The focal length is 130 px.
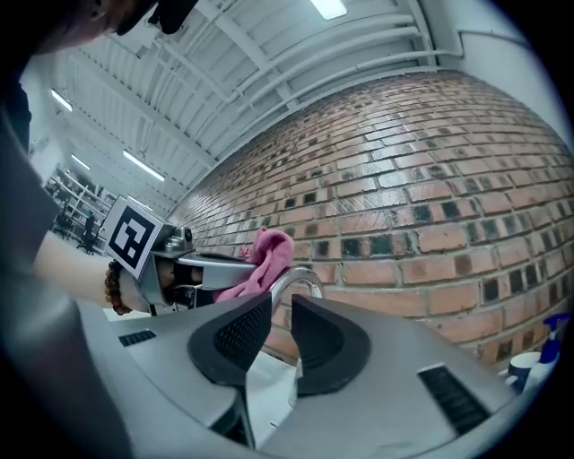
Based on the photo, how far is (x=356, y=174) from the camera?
378mm

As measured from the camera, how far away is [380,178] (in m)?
0.324

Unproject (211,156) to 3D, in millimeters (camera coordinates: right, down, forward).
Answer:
(-1280, -1234, 2022)

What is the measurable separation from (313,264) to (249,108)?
6.373 feet

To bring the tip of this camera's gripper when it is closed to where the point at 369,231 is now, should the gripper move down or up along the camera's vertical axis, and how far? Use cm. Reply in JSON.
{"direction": "up", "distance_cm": 4.3}

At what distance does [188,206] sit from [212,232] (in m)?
1.299

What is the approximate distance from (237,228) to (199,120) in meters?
2.028

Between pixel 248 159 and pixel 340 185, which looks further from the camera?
pixel 248 159

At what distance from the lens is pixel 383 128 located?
1.278ft

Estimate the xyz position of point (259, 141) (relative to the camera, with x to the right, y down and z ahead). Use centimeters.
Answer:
(-23.4, -79.9, 111.8)

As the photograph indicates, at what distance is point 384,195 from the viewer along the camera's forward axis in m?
0.300

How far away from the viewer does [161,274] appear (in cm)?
11.0

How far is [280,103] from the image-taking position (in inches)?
39.98

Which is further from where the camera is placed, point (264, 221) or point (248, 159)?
point (248, 159)

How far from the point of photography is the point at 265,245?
0.166 m

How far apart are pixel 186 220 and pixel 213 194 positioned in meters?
0.557

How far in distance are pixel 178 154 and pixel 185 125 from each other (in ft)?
2.309

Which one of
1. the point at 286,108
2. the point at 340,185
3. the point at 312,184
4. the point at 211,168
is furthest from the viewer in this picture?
the point at 211,168

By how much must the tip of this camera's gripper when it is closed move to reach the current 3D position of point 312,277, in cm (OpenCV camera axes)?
(4.9, 2.4, 9.1)

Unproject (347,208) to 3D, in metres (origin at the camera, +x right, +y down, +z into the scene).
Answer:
(0.171, -0.052, 0.348)

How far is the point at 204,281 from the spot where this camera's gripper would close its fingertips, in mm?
82

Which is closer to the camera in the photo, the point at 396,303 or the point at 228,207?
the point at 396,303

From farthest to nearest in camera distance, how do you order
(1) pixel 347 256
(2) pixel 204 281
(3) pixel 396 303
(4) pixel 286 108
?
(4) pixel 286 108 → (1) pixel 347 256 → (3) pixel 396 303 → (2) pixel 204 281

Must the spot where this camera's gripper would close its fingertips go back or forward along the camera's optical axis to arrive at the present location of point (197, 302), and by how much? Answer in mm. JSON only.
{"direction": "forward", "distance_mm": 42}

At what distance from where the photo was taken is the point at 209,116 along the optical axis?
1.407 m

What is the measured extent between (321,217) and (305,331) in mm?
330

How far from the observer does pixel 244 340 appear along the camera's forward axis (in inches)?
2.62
